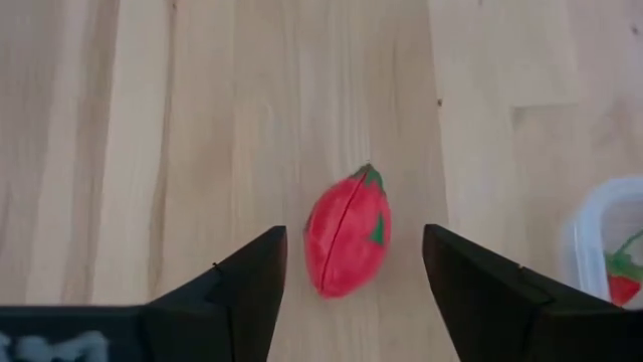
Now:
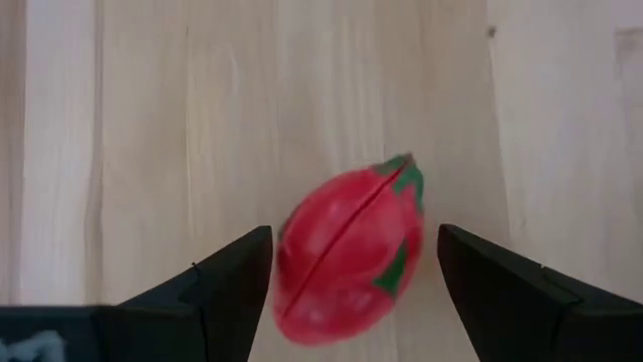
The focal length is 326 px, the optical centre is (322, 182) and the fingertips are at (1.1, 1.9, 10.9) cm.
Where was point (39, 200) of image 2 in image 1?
[115, 200]
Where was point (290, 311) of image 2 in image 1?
[325, 274]
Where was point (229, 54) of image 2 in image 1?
[265, 101]
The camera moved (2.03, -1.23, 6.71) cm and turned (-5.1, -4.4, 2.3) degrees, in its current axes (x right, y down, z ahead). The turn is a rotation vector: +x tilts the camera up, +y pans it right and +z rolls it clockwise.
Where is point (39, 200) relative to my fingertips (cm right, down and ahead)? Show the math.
Match in image 1: (115, 200)
Lens distortion: small
With the camera's turn undone = (115, 200) rotated by (5.1, 4.4, -2.3) degrees = (149, 178)
Parallax in x = 149 − 39 = 110 px
Pixels from centre = 149 − 322 = -173 px
Depth = (focal length × move right − pixels from centre × move ahead) ÷ parallax = (326 × 2.03 − (-173) × 6.71) ÷ 110 = (661.78 − (-1160.83)) ÷ 110 = 1822.61 ÷ 110 = 16.6 cm
Right of the camera ≈ -14.6 cm
Down from the camera ≈ 0.9 cm
Offset = (right, down, depth) − fingertips = (-14.6, 0.9, 16.6) − (1.1, 1.9, 10.9) = (-15.7, -1.0, 5.7) cm
Would the fingertips close on that exact spot? no
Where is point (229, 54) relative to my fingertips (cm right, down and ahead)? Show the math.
Match in image 1: (265, 101)
Lens distortion: small
With the camera's turn undone = (265, 101) rotated by (5.1, 4.4, -2.3) degrees = (286, 72)
Parallax in x = 286 − 229 = 57 px
Pixels from centre = 286 − 322 = -36 px
Depth = (focal length × move right − pixels from centre × move ahead) ÷ parallax = (326 × 2.03 − (-36) × 6.71) ÷ 57 = (661.78 − (-241.56)) ÷ 57 = 903.34 ÷ 57 = 15.8 cm
Right of the camera = (x − centre x) × depth ÷ focal length = (229 − 322) × 15.8 ÷ 326 = -4.5 cm
Down from the camera = (y − centre y) × depth ÷ focal length = (54 − 182) × 15.8 ÷ 326 = -6.2 cm
Offset = (right, down, depth) − fingertips = (-4.5, -6.2, 15.8) − (1.1, 1.9, 10.9) = (-5.6, -8.1, 4.9) cm
Would the fingertips close on that exact spot? no
